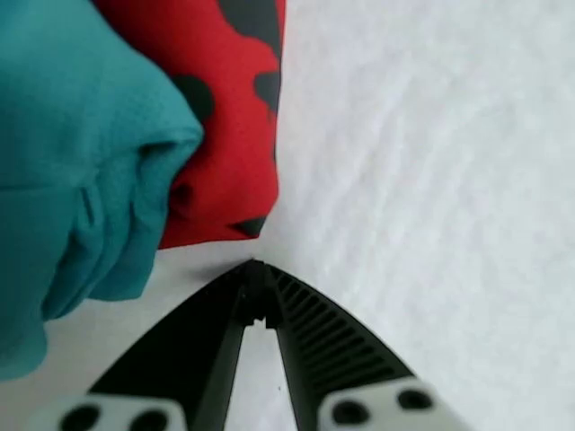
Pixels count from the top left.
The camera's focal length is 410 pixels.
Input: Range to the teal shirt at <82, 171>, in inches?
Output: 2.7 in
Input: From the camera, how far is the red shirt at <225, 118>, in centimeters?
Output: 7.9 cm
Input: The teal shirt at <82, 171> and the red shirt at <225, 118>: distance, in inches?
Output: 1.1 in
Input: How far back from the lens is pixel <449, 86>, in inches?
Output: 4.1 in
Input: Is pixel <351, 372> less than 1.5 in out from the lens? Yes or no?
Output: No
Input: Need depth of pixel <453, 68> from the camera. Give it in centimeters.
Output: 10.3 cm
